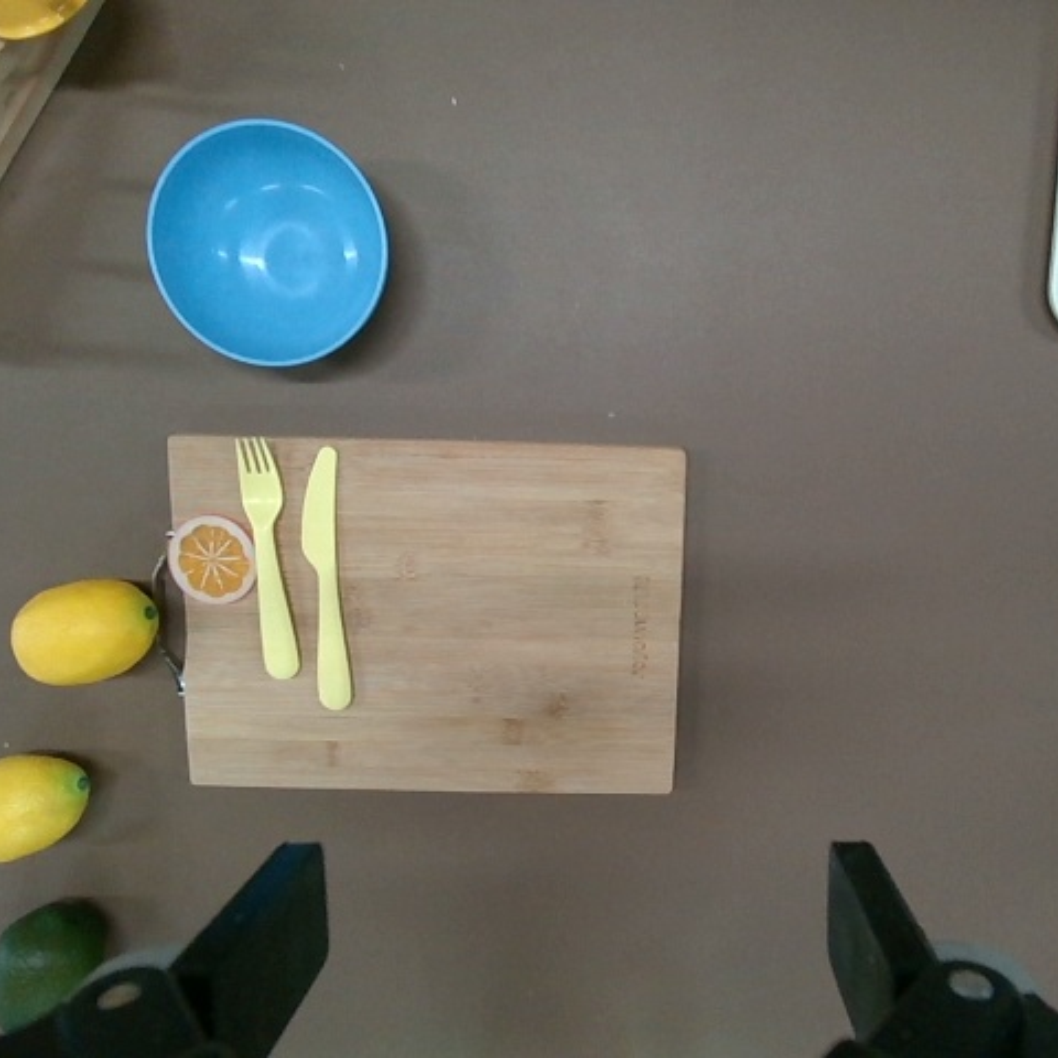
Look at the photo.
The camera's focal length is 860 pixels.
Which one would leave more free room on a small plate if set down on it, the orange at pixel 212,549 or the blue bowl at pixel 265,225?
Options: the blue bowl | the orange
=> the orange
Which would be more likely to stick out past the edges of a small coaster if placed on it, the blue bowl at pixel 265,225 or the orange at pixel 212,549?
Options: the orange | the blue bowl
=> the blue bowl
